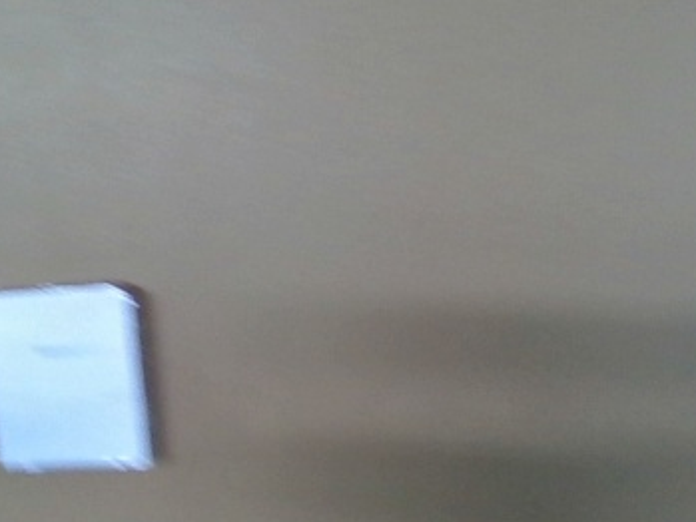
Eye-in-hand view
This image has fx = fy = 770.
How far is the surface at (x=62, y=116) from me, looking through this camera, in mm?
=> 350 millimeters
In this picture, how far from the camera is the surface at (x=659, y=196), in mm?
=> 352 millimeters
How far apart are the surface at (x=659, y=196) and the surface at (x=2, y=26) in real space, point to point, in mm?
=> 308 millimeters
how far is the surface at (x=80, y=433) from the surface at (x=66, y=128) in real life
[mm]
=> 142 millimeters
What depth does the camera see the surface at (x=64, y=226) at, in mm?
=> 355 millimeters
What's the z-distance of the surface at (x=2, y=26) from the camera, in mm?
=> 347 millimeters
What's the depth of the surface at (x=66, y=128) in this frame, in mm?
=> 351 millimeters
